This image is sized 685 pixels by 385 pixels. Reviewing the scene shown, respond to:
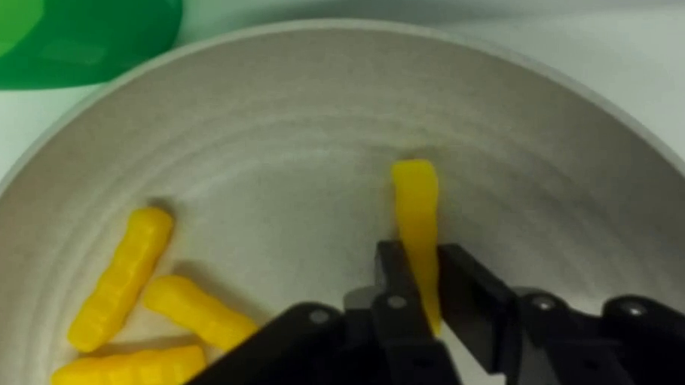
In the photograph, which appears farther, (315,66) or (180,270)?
(180,270)

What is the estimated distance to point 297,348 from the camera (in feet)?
0.355

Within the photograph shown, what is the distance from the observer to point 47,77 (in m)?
0.130

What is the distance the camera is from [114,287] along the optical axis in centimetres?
17.6

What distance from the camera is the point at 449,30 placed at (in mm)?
178

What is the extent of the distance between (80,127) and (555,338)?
0.137 metres

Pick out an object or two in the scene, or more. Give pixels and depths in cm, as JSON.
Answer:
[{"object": "yellow fry", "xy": [415, 196], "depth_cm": 17.0}, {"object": "upright-slanting fry", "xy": [121, 279], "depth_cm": 17.6}, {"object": "plate", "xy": [302, 79], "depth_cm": 16.5}, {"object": "level fry", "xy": [129, 373], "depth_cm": 17.8}, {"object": "green cup", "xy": [129, 34], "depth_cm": 14.7}]

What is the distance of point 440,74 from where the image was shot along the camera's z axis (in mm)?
160

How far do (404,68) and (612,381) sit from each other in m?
0.099

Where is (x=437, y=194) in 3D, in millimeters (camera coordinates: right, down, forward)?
(30, 1, 176)

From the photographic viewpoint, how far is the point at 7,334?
17.6cm

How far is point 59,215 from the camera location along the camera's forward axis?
174mm

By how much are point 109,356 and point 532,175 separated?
0.493ft

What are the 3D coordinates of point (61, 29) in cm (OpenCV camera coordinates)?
(-6.0, -3.5, 11.7)

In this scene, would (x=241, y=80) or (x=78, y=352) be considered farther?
(x=78, y=352)

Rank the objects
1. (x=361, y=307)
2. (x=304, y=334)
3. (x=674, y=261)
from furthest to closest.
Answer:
(x=674, y=261), (x=361, y=307), (x=304, y=334)

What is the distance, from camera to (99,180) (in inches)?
6.86

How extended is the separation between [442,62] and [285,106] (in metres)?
0.049
